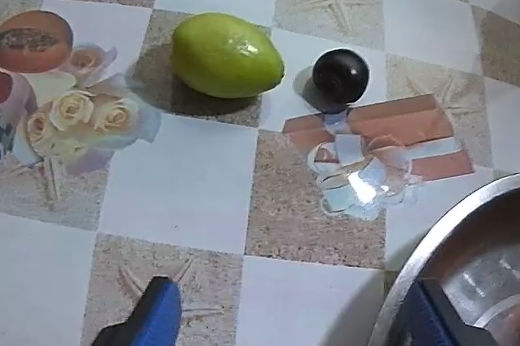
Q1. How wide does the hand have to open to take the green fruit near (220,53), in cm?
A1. Approximately 4.9cm.

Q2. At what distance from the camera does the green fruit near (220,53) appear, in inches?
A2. Approximately 7.4in.

